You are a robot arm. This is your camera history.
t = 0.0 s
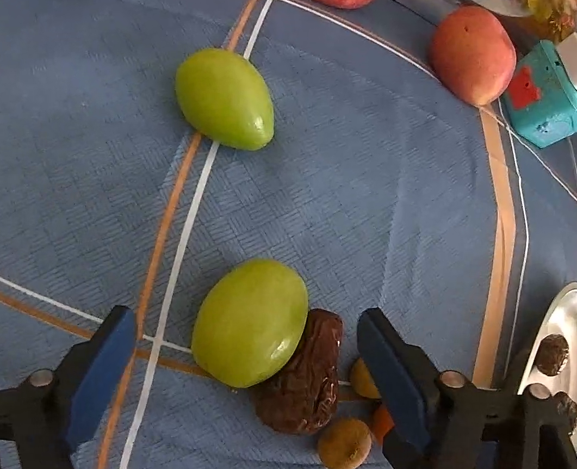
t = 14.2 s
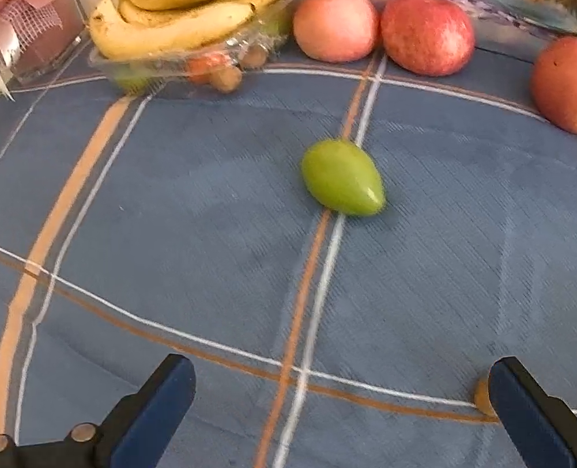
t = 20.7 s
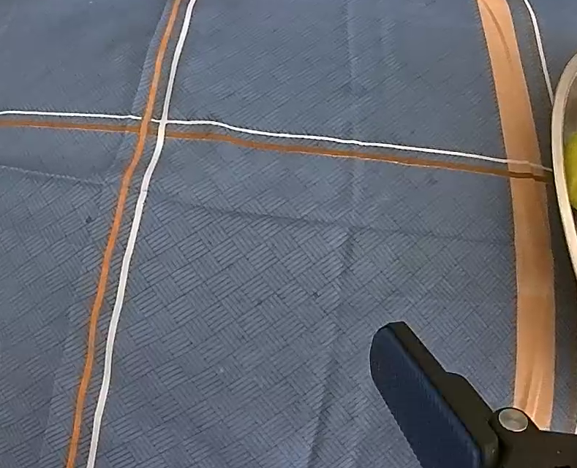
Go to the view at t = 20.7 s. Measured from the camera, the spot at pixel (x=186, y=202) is 213 mm away.
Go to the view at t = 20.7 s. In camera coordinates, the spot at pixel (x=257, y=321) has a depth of 197 mm.
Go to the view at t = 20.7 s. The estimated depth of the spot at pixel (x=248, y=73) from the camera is 238 mm.
